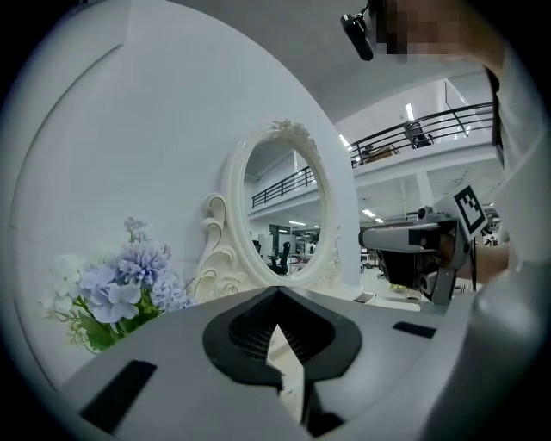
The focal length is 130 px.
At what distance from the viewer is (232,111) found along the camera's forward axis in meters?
0.389

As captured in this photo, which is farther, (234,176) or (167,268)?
(234,176)

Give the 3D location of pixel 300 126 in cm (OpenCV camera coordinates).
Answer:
(11.1, -43.0, 50.4)

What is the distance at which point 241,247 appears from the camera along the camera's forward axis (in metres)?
0.317

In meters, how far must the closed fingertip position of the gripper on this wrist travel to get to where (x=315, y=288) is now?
0.473

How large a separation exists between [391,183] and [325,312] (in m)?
3.710

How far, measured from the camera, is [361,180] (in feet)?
9.269

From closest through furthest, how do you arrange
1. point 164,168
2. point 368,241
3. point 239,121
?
point 368,241 < point 164,168 < point 239,121

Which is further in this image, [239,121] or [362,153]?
[362,153]

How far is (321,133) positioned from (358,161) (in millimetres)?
3095

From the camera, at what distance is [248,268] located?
32.6 cm

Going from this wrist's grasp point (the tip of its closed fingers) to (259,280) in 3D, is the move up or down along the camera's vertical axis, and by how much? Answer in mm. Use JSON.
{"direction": "down", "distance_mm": 111}

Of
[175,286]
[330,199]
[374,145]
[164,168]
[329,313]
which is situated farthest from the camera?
[374,145]

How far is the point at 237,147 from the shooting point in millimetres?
351

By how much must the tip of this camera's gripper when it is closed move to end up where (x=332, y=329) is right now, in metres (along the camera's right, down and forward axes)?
(0.020, -0.001, -0.061)

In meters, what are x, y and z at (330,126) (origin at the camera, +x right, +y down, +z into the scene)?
(0.505, -0.881, 0.990)

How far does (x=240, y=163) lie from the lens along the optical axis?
0.345 meters

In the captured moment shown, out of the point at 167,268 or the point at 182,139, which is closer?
the point at 167,268

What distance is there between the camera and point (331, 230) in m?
0.607

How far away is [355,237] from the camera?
92.5cm

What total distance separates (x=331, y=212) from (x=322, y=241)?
160 mm

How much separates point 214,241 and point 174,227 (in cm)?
10.6

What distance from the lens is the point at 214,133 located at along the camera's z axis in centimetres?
34.5

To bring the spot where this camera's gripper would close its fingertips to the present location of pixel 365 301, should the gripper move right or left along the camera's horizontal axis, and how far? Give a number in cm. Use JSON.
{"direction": "right", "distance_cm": 37.5}

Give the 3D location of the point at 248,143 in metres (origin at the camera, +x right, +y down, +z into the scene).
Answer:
(-0.085, -0.245, 0.368)

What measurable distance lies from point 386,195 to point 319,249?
4.133 m

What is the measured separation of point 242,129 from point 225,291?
51.8 cm
